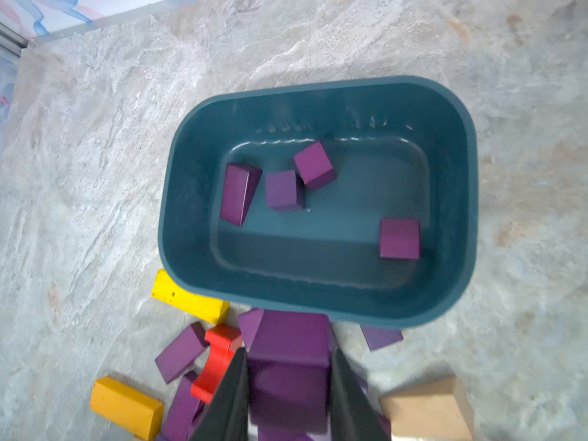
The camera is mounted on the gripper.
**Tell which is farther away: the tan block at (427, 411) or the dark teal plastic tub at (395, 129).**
dark teal plastic tub

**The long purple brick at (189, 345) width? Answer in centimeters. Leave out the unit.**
2.9

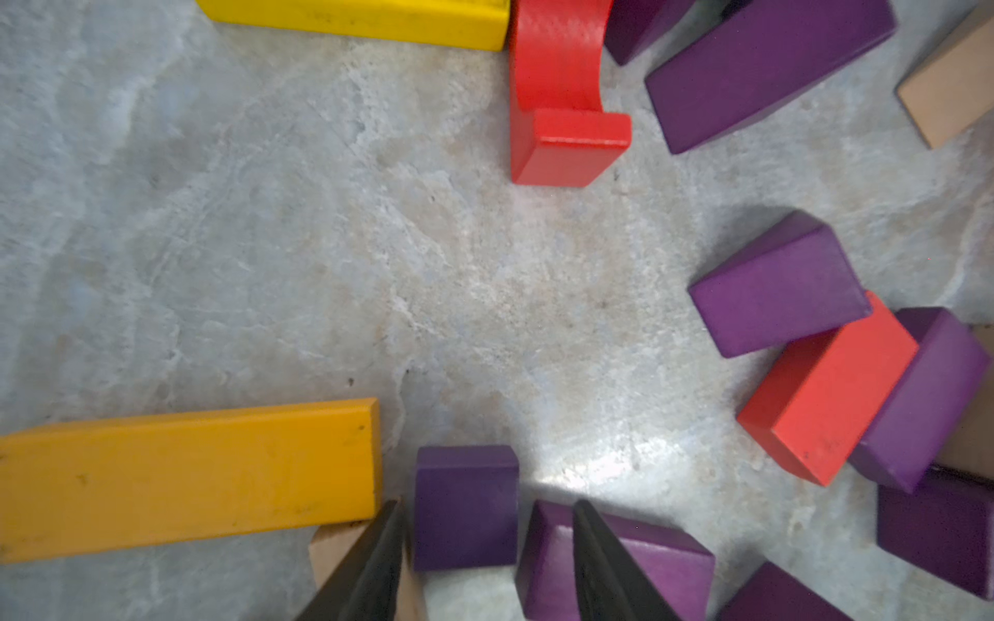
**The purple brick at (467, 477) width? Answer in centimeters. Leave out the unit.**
2.9

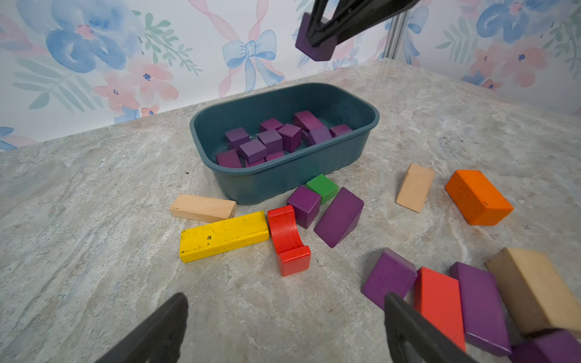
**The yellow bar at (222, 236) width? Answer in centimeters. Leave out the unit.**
3.1

